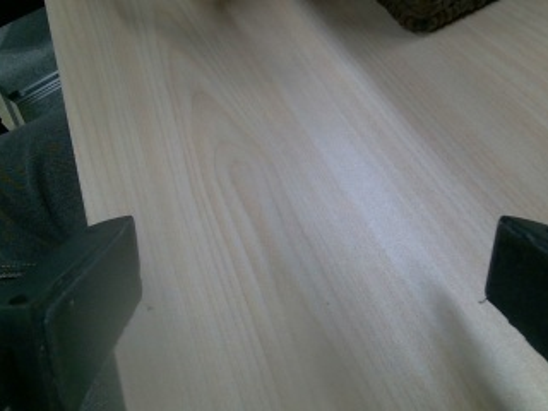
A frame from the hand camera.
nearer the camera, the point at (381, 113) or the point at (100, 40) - the point at (381, 113)
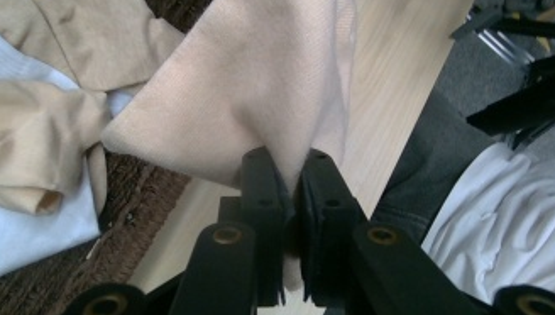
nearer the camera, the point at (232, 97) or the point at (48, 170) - the point at (232, 97)
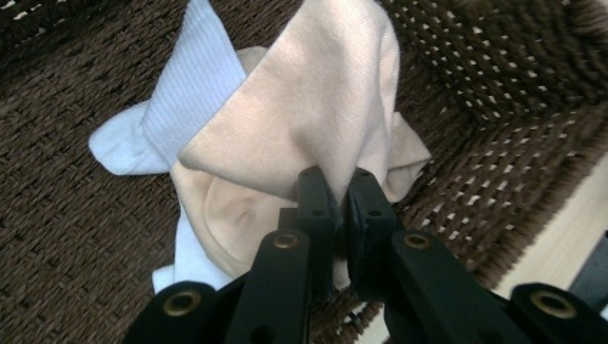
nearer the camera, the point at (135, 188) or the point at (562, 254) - the point at (135, 188)
